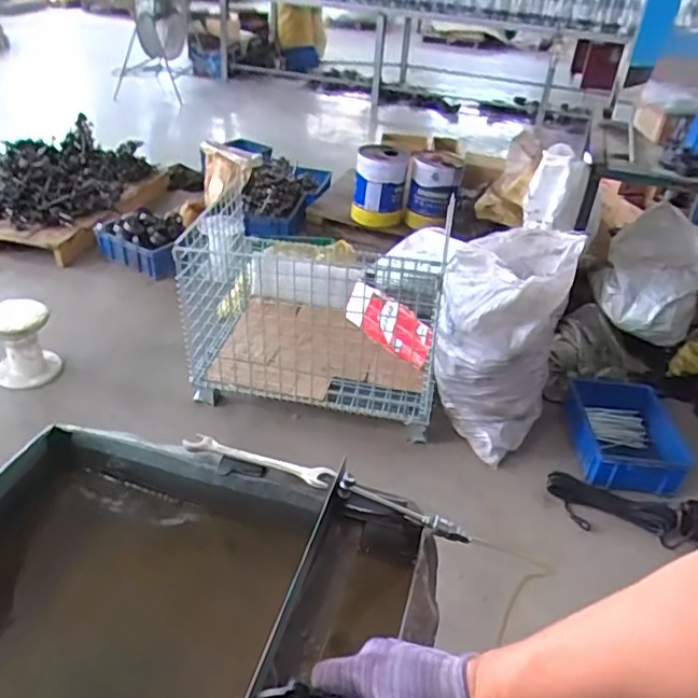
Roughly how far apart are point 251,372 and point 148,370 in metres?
0.412

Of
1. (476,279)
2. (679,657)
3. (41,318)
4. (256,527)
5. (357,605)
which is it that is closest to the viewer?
(679,657)

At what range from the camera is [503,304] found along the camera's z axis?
1.637 meters

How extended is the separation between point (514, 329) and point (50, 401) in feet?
5.236

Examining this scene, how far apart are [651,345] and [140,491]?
227.3cm

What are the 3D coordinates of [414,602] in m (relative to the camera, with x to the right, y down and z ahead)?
(0.074, 0.289, 0.710)

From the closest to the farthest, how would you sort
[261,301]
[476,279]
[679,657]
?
[679,657] < [476,279] < [261,301]

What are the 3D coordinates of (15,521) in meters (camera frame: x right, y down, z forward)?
(-0.441, 0.229, 0.825)

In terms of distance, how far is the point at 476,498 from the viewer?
6.618 feet

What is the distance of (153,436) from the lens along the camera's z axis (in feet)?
7.473

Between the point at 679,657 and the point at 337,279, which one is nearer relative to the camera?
the point at 679,657

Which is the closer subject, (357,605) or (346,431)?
(357,605)

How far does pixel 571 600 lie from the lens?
1630 mm

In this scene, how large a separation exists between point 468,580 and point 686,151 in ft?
5.234

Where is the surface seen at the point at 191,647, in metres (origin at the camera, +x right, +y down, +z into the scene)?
(-0.211, 0.399, 0.831)

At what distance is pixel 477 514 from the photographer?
1.997 meters

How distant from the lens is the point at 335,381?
2.076 m

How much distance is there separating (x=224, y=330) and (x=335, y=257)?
0.722m

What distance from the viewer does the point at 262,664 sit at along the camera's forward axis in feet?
2.122

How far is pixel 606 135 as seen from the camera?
8.605 ft

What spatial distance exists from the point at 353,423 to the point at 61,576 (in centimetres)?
142.8

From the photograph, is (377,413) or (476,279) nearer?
(476,279)

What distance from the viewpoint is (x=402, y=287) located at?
2.305 metres
